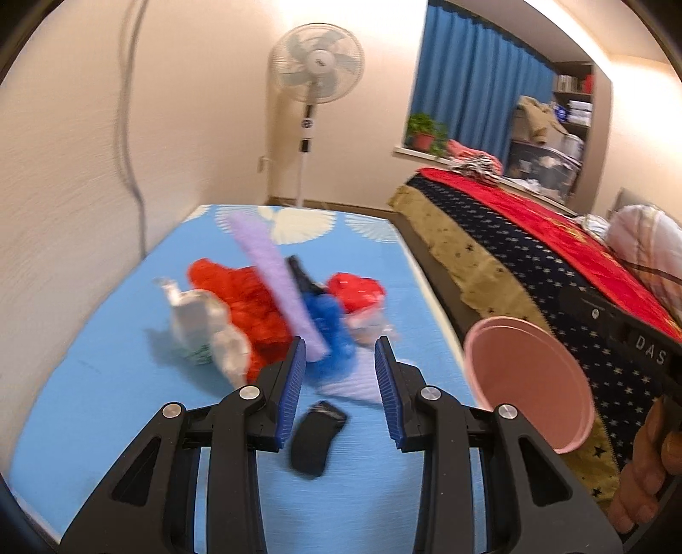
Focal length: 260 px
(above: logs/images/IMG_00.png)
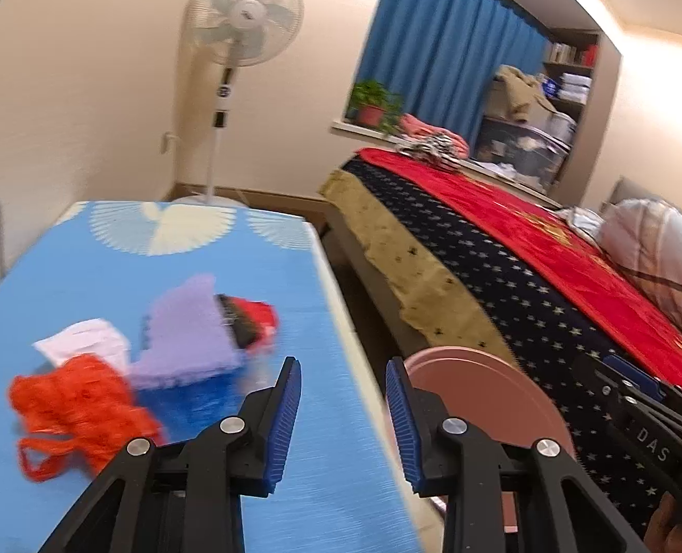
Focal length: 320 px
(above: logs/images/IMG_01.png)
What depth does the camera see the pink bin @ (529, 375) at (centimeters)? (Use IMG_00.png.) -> around 36.5 centimetres
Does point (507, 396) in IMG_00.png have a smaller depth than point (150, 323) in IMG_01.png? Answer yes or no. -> no
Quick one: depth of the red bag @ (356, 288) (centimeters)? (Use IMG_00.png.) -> around 33.8 centimetres
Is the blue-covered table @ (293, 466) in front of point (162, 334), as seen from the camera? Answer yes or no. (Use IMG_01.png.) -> yes
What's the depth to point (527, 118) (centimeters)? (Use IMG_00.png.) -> around 158.3 centimetres
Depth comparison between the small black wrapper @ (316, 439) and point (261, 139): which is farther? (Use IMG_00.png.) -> point (261, 139)
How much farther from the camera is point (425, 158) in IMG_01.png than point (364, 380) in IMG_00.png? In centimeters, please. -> 74.4 centimetres
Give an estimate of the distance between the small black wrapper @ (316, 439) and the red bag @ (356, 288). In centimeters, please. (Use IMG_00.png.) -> around 20.8 centimetres
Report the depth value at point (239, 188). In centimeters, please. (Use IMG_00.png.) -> around 93.1 centimetres
